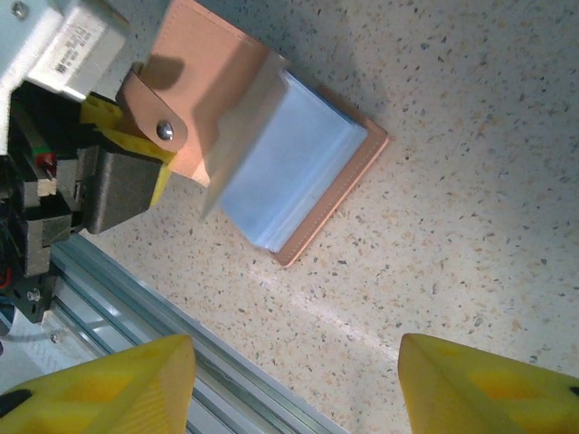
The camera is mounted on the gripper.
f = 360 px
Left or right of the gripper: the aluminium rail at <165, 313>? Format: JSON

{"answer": "left"}

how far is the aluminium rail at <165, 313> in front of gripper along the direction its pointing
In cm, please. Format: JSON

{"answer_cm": 16.2}

